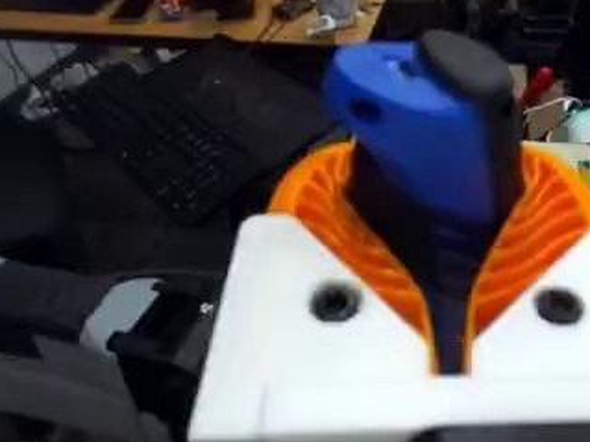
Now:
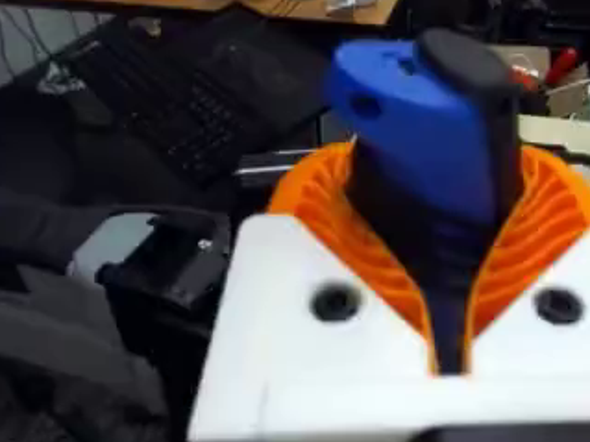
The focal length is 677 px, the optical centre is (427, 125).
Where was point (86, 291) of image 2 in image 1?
[98, 357]
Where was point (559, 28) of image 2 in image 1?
[537, 33]
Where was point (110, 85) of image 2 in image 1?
[98, 125]
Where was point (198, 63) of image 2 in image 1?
[185, 99]
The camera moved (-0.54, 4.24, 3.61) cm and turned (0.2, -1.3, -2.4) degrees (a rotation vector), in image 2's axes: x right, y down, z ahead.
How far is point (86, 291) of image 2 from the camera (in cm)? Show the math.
Same point in image 1: (98, 357)
Lens distortion: small
Corrected for the turn = (98, 357) rotated by (-0.2, 1.3, 2.4) degrees = (107, 344)
Disparity in y = 344 - 291 = 53 px
Pixels from centre = 344 - 125 = 219 px
Depth = (focal length * move down - pixels from centre * move ahead) / disparity = (677 * 4.24 - 219 * 3.61) / 53 = (2870.48 - 790.59) / 53 = 2079.89 / 53 = 39.2 cm
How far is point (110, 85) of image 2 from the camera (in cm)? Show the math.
Same point in image 1: (98, 125)
Lens distortion: small
Corrected for the turn = (98, 125) rotated by (-0.2, 1.3, 2.4) degrees = (117, 114)
Disparity in y = 114 - 85 = 29 px
Pixels from centre = 114 - 125 = -11 px
Depth = (focal length * move down - pixels from centre * move ahead) / disparity = (677 * 4.24 - (-11) * 3.61) / 29 = (2870.48 - (-39.71)) / 29 = 2910.19 / 29 = 100.4 cm
